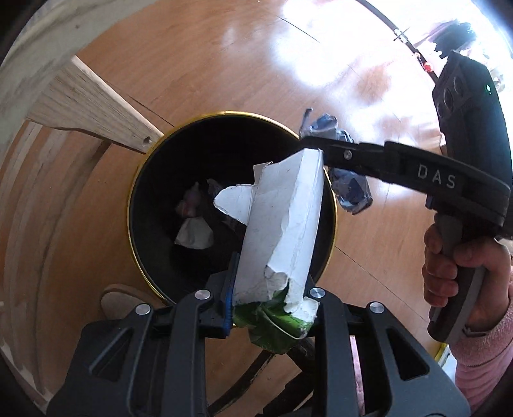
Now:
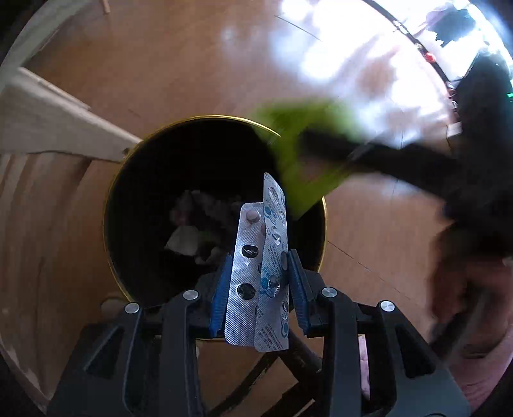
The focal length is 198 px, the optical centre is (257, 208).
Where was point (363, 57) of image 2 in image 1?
[362, 64]
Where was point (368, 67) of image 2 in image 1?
[367, 73]
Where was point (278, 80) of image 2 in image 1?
[281, 82]
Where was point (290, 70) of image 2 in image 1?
[293, 73]
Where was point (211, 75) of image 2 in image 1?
[217, 73]
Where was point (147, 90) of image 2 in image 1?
[154, 84]
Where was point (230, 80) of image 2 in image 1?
[235, 78]
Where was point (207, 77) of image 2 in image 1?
[213, 75]
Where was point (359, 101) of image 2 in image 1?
[358, 106]
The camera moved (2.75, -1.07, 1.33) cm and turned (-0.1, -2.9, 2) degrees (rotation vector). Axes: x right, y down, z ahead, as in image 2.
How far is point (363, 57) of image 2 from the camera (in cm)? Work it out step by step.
In image 1: (362, 64)
Lens distortion: too large to triangulate
Depth by eye ≈ 71.3 cm
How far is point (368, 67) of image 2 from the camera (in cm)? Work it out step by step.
In image 1: (367, 73)
Lens distortion: too large to triangulate
Depth by eye ≈ 70.4 cm
